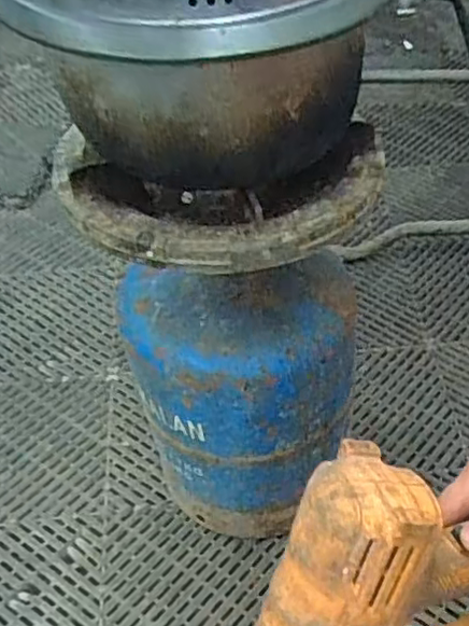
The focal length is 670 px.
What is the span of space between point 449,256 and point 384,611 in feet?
2.51

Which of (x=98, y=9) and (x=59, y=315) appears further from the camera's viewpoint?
(x=59, y=315)

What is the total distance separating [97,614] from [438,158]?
913 mm

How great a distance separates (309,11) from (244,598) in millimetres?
497

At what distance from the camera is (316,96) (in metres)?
0.40

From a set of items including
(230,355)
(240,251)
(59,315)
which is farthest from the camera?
(59,315)

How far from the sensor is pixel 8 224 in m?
1.12

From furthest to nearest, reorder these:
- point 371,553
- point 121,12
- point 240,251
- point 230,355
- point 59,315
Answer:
point 59,315 → point 230,355 → point 240,251 → point 121,12 → point 371,553

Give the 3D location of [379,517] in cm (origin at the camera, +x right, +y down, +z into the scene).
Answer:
(6.5, 9.3, 28.8)

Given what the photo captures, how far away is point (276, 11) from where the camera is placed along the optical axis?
1.159ft

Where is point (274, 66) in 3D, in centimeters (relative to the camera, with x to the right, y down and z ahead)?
(2.4, -11.8, 37.2)

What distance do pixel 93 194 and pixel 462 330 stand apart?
0.58m

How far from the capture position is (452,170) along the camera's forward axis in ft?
3.78

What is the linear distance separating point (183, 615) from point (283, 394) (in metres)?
0.26

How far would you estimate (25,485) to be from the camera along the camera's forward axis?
75.5 centimetres

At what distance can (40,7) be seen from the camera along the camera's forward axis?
375 millimetres

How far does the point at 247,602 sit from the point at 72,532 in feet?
0.66

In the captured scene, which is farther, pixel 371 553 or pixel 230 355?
pixel 230 355

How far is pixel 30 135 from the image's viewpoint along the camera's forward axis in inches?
47.47

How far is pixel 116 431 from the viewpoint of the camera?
79.8cm

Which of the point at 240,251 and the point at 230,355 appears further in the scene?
the point at 230,355

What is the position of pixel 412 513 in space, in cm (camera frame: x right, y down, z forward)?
(8.1, 9.1, 28.8)

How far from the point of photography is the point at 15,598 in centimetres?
65.4
